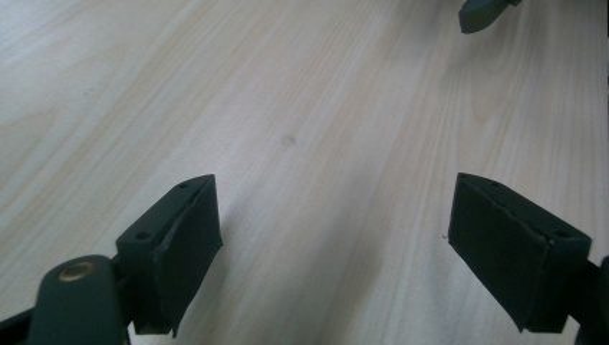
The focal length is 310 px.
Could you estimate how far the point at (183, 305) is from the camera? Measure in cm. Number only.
7.3
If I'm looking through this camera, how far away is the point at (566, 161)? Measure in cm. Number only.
16.1
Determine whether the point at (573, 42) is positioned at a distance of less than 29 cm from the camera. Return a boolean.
true
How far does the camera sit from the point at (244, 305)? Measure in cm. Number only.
10.8
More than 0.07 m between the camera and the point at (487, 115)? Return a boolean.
true
